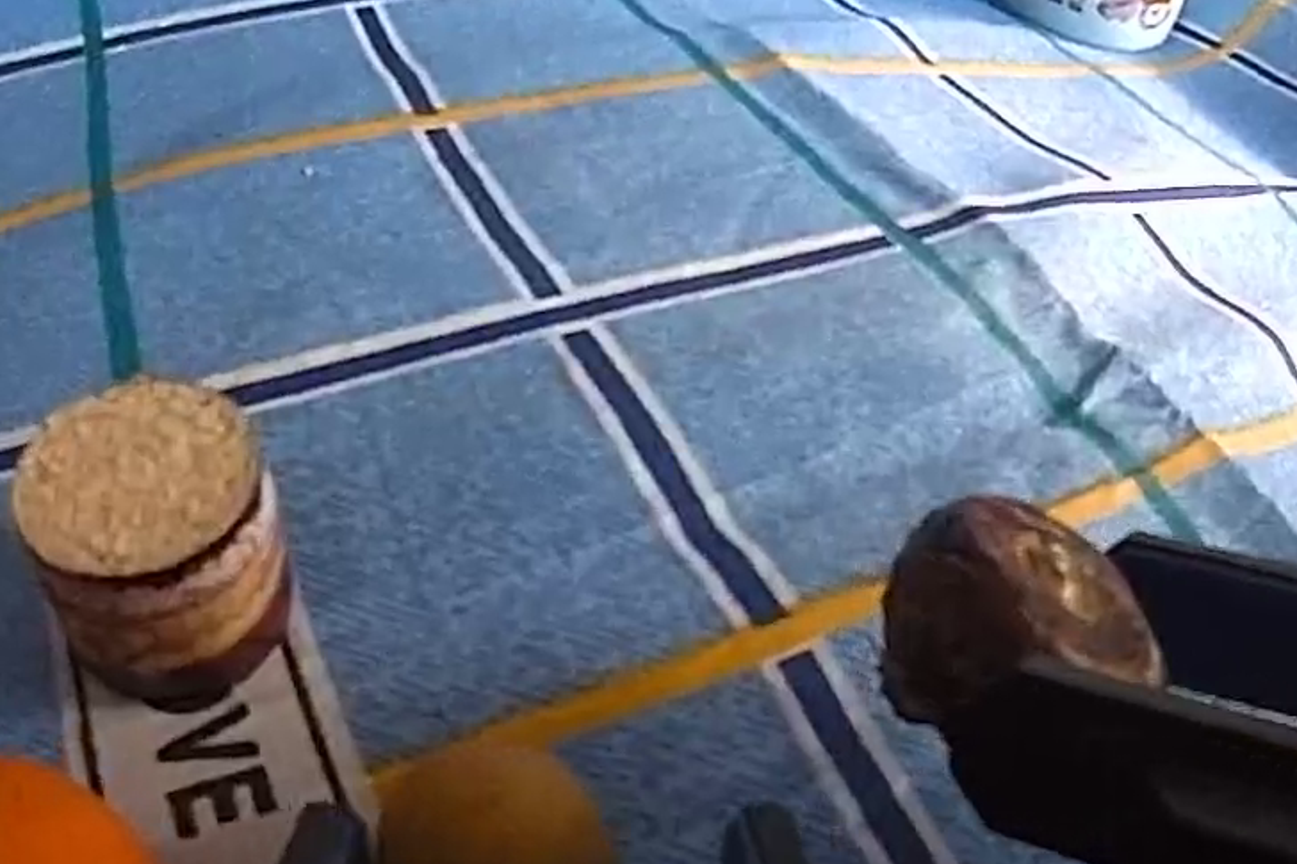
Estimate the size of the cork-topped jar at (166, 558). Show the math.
Physical size ≈ 4.2 cm
Opposite edges: (101, 394), (220, 692)
Apparent size = √((220 − 101)² + (692 − 394)²) = 321 px
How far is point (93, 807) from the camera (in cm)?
10.1
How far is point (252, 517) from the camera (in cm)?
12.8
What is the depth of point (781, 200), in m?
0.223
